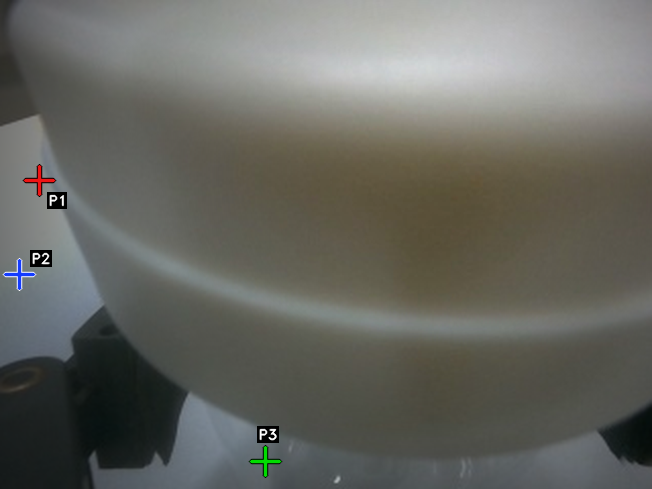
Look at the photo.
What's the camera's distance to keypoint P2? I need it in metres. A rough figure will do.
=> 0.17 meters
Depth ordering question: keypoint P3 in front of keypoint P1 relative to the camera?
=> yep
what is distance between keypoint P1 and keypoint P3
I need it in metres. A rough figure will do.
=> 0.19 meters
